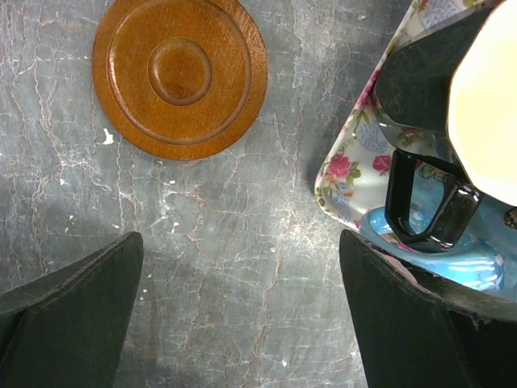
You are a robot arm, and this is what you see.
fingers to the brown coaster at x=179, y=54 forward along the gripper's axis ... 126 millimeters
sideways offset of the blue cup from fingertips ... 110 millimeters right
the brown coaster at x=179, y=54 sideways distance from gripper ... 37 millimeters left
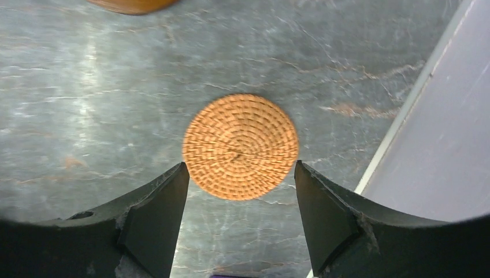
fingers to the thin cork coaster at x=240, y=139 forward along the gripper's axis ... 53 millimeters
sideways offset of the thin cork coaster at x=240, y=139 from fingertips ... 1 millimeter left
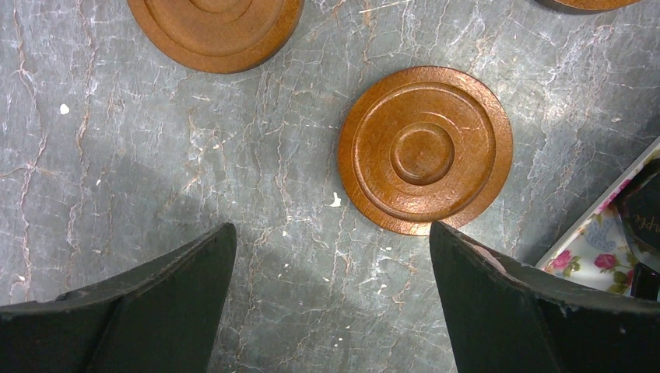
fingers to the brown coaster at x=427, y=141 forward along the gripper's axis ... 78 millimeters
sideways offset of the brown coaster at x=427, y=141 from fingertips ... 61 millimeters right
